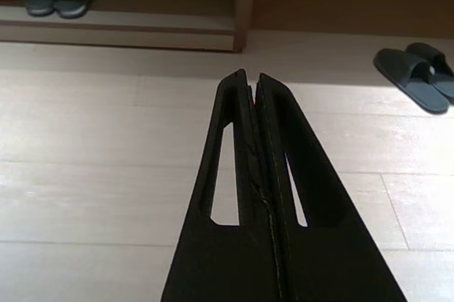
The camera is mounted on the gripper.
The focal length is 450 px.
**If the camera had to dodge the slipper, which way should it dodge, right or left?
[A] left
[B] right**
A

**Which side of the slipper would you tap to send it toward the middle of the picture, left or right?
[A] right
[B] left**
A

